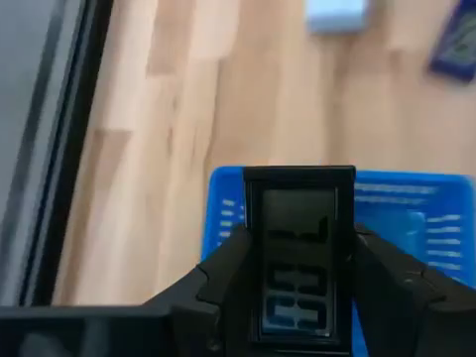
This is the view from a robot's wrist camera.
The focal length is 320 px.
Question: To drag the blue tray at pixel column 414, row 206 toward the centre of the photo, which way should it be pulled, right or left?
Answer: Left

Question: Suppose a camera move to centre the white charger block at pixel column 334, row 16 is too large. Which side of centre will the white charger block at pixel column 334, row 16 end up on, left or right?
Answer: Left

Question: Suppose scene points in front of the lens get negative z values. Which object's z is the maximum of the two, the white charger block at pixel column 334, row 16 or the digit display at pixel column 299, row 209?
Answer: The digit display

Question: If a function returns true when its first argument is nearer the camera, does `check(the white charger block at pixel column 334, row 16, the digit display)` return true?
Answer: No

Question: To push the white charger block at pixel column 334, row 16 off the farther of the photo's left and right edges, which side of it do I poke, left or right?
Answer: Right

